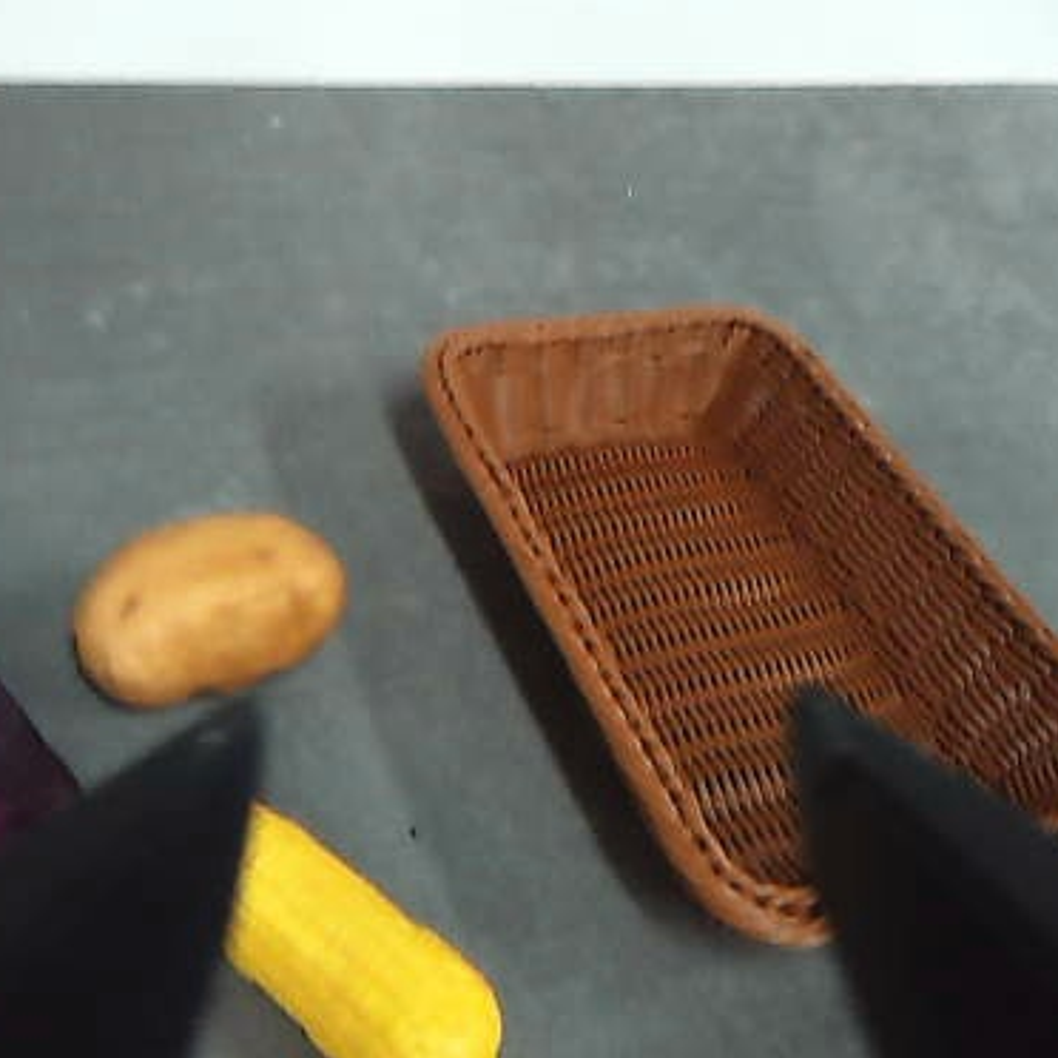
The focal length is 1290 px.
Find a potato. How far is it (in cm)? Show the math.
Location: (206, 604)
Opposite edges: (76, 633), (343, 575)
Size in pixels = √((343 - 76)² + (633 - 575)²) = 273 px
True size ≈ 9.1 cm
Depth = focal length × true size / size in pixels = 1290 × 9.1 / 273 = 43.0 cm
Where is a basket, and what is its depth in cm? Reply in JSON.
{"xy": [723, 541], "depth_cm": 57.9}
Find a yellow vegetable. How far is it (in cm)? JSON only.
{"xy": [396, 1008], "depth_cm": 35.5}
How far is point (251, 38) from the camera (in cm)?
78.4
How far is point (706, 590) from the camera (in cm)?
55.4
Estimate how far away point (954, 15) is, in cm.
100.3
